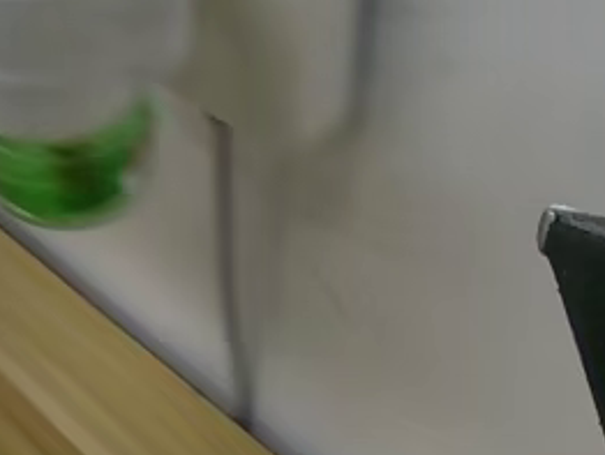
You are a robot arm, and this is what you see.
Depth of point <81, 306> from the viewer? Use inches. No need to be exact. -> 16in.
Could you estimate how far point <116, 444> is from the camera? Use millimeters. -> 362mm.
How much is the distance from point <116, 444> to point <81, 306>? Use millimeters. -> 75mm.
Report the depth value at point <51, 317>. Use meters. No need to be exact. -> 0.41m.
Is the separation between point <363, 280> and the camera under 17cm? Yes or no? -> No.
